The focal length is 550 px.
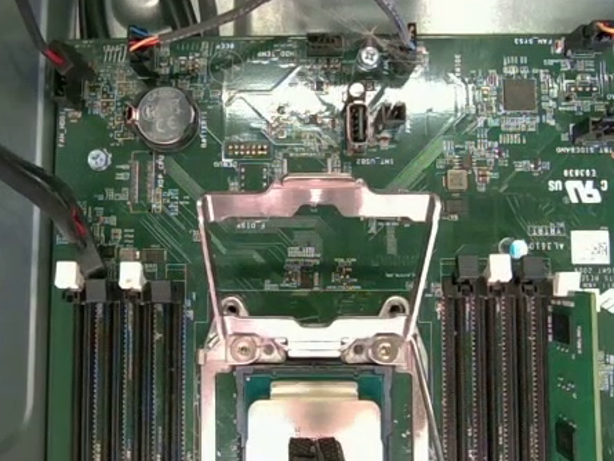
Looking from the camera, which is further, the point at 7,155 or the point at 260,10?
the point at 260,10

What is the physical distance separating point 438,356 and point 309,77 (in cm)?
10.5

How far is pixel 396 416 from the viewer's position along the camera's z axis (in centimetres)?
18.1

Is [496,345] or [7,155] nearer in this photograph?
[7,155]

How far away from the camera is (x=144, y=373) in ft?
0.592

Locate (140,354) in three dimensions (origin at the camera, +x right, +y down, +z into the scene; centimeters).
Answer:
(-5.6, 4.1, 18.1)

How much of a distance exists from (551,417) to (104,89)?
187 mm

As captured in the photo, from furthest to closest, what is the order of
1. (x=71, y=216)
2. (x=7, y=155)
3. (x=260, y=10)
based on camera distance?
(x=260, y=10)
(x=71, y=216)
(x=7, y=155)

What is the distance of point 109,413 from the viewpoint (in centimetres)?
18.0

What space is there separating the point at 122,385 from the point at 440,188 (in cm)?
12.7

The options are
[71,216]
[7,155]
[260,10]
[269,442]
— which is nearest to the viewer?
[7,155]

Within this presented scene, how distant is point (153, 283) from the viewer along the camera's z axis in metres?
0.167

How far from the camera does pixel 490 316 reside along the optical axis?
0.182 m

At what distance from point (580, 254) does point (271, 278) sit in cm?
10.5

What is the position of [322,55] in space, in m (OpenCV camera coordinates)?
(0.005, -0.061, 0.191)

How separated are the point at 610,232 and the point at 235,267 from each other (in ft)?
0.422

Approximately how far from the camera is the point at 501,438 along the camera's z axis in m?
0.180

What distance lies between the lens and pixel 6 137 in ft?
0.535

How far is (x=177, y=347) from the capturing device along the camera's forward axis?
0.181 m

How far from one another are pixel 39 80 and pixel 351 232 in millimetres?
119

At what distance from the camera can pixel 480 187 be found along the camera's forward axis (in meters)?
0.189

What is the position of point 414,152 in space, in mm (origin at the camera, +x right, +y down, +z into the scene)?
(37, -27, 190)
